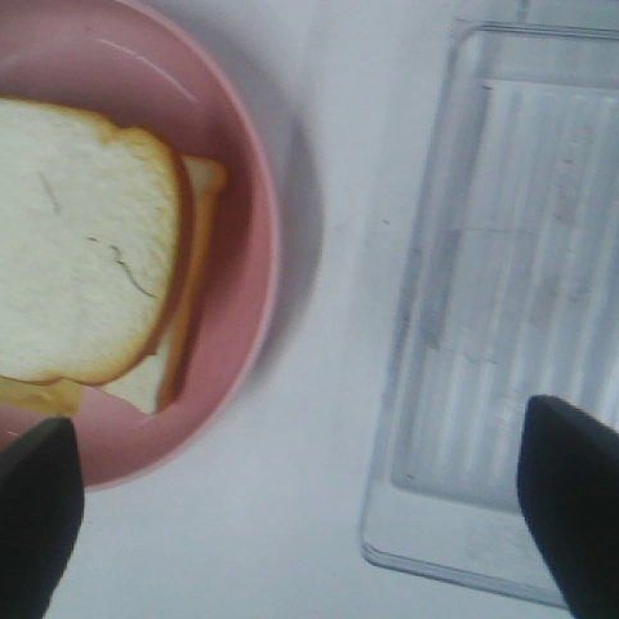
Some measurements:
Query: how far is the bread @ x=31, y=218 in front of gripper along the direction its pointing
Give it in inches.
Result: ~5.0 in.
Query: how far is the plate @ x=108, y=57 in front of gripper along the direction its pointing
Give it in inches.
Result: ~7.3 in.
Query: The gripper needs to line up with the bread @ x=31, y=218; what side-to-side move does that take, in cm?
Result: Left: 9.0 cm.
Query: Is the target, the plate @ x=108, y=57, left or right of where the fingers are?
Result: Left.
